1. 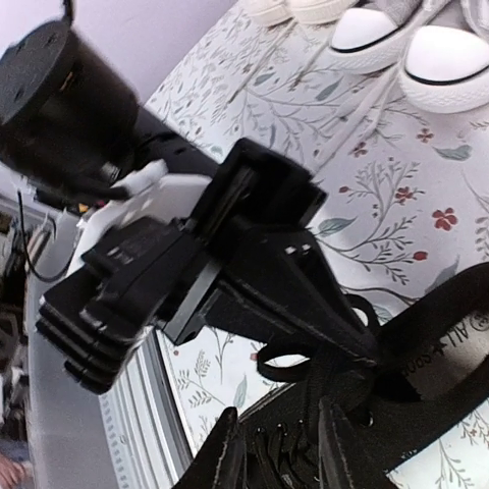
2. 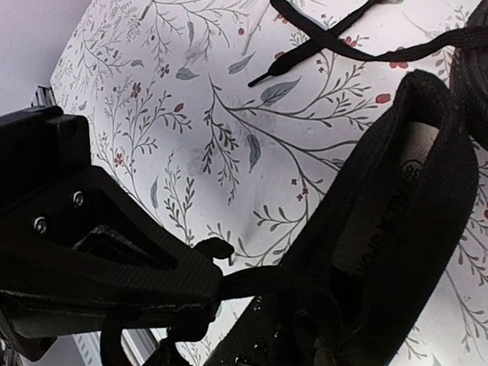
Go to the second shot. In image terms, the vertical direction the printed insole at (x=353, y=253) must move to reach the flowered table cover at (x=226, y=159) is up.
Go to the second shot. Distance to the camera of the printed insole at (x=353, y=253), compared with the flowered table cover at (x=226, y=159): closer.
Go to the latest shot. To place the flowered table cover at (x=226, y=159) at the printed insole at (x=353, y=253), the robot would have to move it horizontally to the right in the image.
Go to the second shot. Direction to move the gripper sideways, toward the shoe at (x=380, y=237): right.
